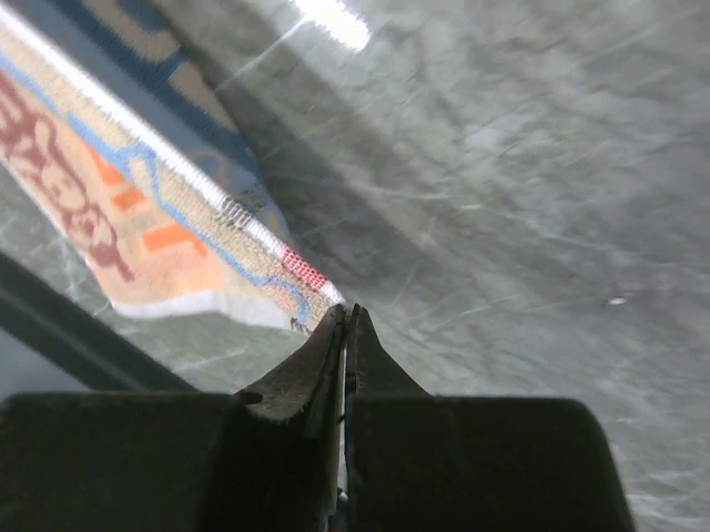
[request] Looking from the camera, how much further away is point (x=30, y=385) than point (x=193, y=389)?
[reply] 11.2 cm
[request] So how far away from us is point (x=520, y=159) in this picture?
[reply] 15.9 cm
[request] For the log: distance between point (x=193, y=389) and point (x=650, y=134)?
[reply] 34.2 cm
[request] Camera-to-point (x=650, y=134) range?
[reply] 14.1 cm
[request] 45 cm: is point (x=646, y=505) farther than that from the camera? (Y/N)
[reply] N
